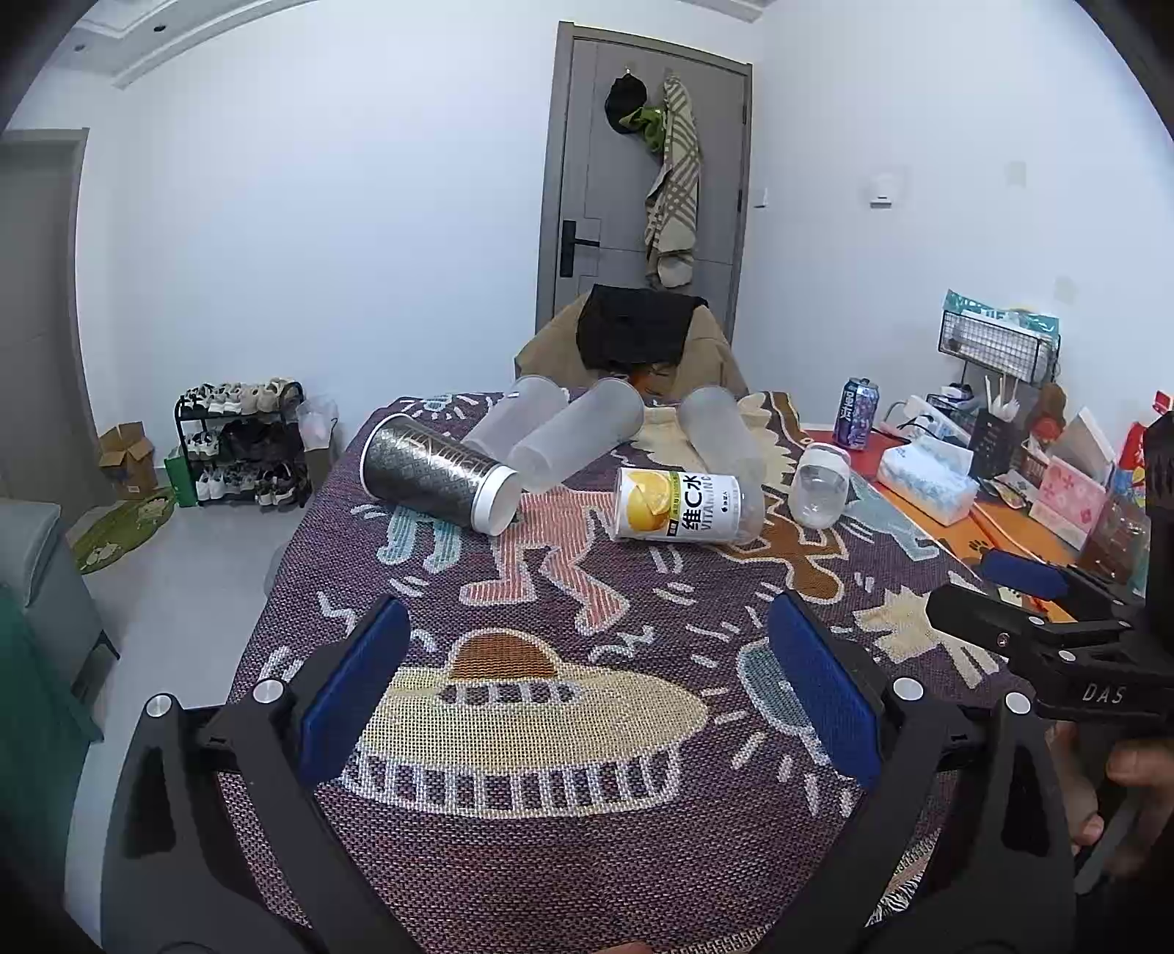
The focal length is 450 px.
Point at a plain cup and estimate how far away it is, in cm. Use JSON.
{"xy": [596, 422], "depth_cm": 52.1}
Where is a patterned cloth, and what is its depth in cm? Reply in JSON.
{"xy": [588, 759], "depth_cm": 20.7}
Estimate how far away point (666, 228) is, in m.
1.541
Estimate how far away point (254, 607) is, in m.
1.124
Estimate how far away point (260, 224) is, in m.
1.286
